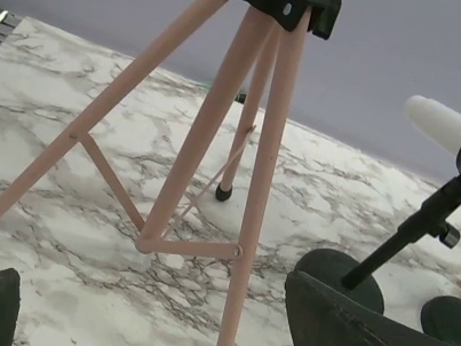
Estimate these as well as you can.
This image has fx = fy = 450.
Distance between end-effector fingertips and the white microphone at 448,127, in mm?
365 mm.
